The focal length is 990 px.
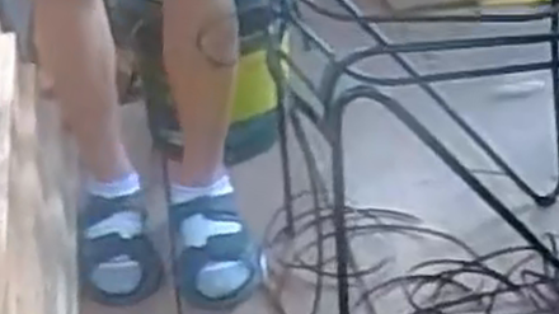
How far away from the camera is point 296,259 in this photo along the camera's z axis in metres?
1.529

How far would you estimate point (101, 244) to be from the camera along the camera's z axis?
1507 millimetres

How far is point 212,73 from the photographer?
1373mm

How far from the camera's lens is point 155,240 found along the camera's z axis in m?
1.504

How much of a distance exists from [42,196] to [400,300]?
20.85 inches

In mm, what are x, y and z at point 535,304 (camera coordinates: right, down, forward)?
(350, 202, 1349)

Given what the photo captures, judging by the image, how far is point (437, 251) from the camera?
1523 mm

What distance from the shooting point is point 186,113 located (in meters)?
1.565

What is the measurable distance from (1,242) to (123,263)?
0.338 metres

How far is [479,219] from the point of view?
1.591m

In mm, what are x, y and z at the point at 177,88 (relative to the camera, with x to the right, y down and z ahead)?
(-155, -103, 1500)

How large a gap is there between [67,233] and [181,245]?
170 mm

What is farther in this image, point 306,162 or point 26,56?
point 26,56

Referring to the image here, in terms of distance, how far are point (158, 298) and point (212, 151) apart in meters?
0.283

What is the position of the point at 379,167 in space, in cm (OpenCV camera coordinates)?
(17.8, 1.9, 176.7)

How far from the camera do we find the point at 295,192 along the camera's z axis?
60.36 inches

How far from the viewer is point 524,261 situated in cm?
138.1

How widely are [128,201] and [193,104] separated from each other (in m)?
0.177

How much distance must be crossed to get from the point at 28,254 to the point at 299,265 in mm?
450
